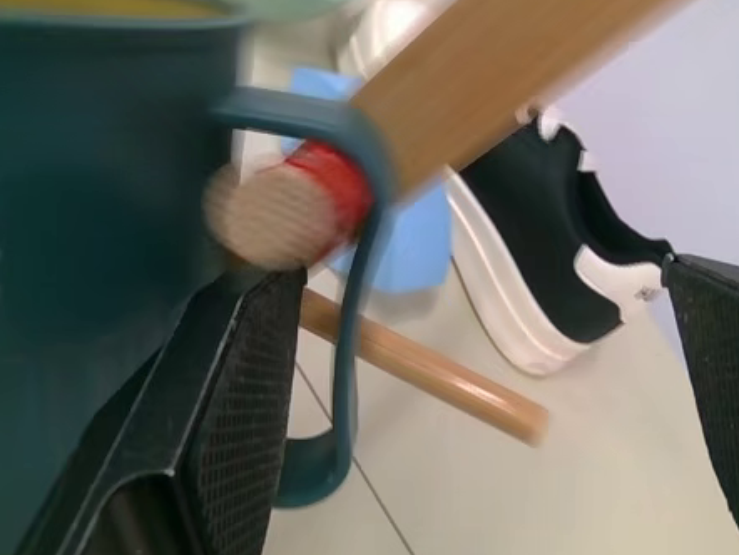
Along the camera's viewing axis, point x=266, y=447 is 3.2 inches out.
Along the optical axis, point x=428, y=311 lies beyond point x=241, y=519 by 12.1 inches.
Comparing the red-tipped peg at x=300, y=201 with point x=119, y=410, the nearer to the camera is point x=119, y=410.
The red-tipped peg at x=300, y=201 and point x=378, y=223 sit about 0.8 inches from each other.
